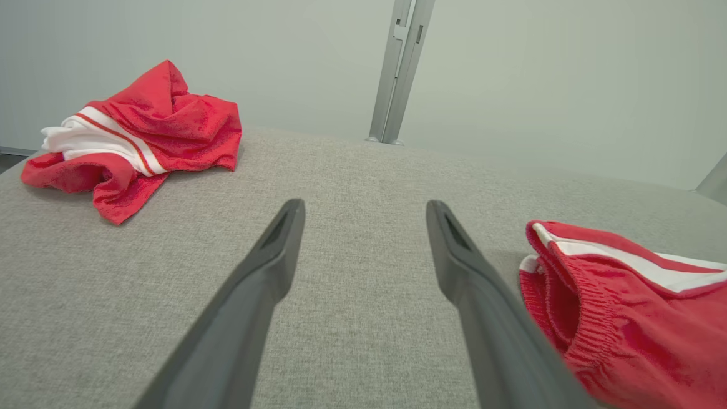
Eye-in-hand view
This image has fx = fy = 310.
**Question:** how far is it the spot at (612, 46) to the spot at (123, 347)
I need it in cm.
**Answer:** Roughly 95.1 cm

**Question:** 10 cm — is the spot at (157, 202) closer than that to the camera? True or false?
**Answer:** False

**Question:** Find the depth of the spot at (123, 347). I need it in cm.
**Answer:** Roughly 16.3 cm

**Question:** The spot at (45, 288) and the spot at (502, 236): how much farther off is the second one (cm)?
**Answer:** Roughly 11.5 cm

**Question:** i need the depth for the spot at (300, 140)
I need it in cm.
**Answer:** Roughly 40.0 cm

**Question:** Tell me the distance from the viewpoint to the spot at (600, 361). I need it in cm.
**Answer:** Roughly 16.8 cm

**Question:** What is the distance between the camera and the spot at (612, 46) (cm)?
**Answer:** Roughly 65.6 cm

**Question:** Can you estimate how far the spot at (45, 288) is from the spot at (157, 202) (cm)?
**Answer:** Roughly 9.5 cm

